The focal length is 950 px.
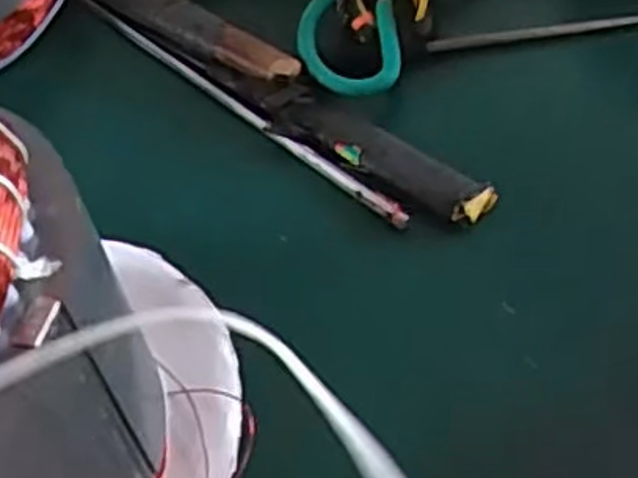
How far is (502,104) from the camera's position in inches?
18.83

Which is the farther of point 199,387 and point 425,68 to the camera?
point 425,68

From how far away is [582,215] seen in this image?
418 mm

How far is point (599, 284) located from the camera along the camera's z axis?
1.286 ft

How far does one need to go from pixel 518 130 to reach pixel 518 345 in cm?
12.7

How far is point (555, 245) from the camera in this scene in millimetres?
410

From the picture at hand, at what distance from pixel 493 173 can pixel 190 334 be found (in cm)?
16.1

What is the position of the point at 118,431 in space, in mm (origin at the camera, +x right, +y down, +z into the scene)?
(-61, 58, 291)

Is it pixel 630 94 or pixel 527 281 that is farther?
pixel 630 94

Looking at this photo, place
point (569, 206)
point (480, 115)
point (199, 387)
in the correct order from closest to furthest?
point (199, 387) < point (569, 206) < point (480, 115)

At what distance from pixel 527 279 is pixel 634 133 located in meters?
0.11

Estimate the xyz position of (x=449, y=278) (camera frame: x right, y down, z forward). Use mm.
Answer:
(56, 17, 412)

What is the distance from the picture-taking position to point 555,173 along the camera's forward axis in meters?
0.44

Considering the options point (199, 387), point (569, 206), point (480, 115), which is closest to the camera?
point (199, 387)

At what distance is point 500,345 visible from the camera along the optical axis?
386 mm

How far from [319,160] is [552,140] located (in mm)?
113

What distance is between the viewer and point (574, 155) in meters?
0.45

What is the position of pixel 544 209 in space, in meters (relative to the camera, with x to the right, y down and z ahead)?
(0.100, -0.013, 0.424)

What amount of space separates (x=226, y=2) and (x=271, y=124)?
0.15 m

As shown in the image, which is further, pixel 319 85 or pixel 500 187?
pixel 319 85

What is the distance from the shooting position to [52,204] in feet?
0.93

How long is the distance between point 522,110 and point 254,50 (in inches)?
5.55

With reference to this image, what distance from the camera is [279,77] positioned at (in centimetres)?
48.0
